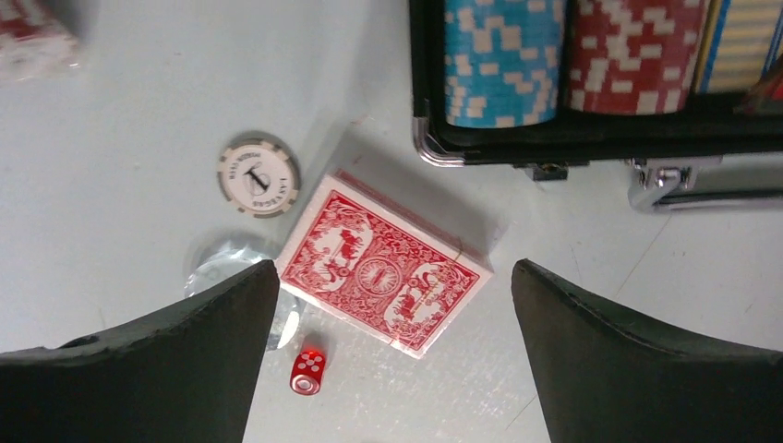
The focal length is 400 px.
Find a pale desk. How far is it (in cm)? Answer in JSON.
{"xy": [138, 83], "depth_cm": 17.9}
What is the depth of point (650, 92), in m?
0.125
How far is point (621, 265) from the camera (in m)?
0.202
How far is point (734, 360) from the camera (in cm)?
5.3
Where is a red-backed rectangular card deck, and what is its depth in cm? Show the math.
Pixel: (383, 277)
Edges: (299, 220), (457, 315)
Span in pixels = √((457 - 299)² + (315 - 220)²) = 184 px
Actual span ≈ 9.0 cm
Distance from the camera = focal length × actual span / span in pixels = 400 × 9.0 / 184 = 19.6 cm
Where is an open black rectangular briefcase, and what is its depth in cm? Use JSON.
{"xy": [591, 137], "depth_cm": 13.7}
